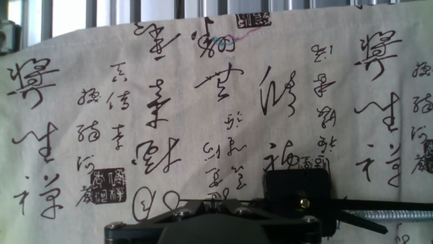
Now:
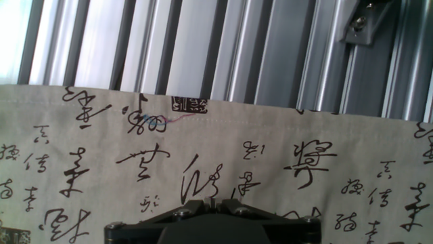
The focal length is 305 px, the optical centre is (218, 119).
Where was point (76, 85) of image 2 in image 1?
[143, 20]
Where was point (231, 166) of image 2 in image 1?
[303, 71]
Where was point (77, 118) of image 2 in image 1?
[151, 50]
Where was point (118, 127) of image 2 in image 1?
[190, 53]
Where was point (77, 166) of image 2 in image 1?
[159, 97]
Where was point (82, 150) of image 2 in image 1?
[161, 81]
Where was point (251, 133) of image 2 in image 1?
[317, 36]
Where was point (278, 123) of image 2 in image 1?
[340, 21]
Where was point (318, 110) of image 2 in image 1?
[374, 4]
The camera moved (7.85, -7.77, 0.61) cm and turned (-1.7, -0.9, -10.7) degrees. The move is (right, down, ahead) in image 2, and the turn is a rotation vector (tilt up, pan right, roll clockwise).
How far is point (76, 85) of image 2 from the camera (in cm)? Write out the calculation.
Same point in image 1: (143, 20)
Lens distortion: small
With the camera's turn undone = (143, 20) rotated by (1.7, 0.9, 10.7) degrees = (168, -2)
Shift in x = 168 - 76 = 92 px
Pixels from centre = 168 - 218 = -50 px
Depth = (focal length × move right - pixels from centre × move ahead) / shift = (305 × 7.85 - (-50) × 0.61) / 92 = (2394.25 - (-30.5)) / 92 = 2424.75 / 92 = 26.4 cm
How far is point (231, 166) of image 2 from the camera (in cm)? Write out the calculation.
Same point in image 1: (303, 71)
Lens distortion: small
With the camera's turn undone = (303, 71) rotated by (1.7, 0.9, 10.7) degrees = (317, 79)
Shift in y = 79 - 166 = -87 px
Pixels from centre = 79 - 119 = -40 px
Depth = (focal length × move down - pixels from centre × move ahead) / shift = (305 × (-7.77) - (-40) × 0.61) / (-87) = (-2369.85 - (-24.4)) / (-87) = -2345.45 / (-87) = 27.0 cm
